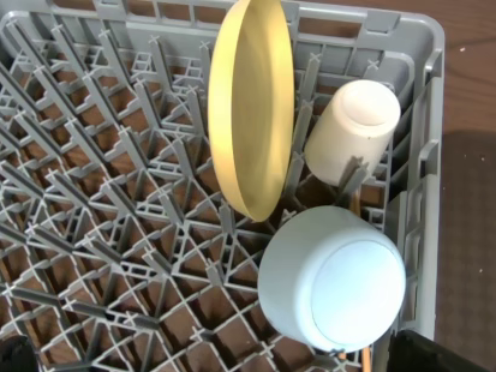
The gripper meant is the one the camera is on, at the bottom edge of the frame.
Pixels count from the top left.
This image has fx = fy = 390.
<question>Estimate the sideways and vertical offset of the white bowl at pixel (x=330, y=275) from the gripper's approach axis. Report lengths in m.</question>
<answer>0.089 meters right; 0.088 meters down</answer>
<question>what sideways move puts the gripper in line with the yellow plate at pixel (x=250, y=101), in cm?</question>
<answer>3.9 centimeters right</answer>
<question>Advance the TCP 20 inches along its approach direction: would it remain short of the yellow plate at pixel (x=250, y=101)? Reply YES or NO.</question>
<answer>NO</answer>
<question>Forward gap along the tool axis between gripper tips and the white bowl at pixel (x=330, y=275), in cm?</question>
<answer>16.1 centimeters</answer>
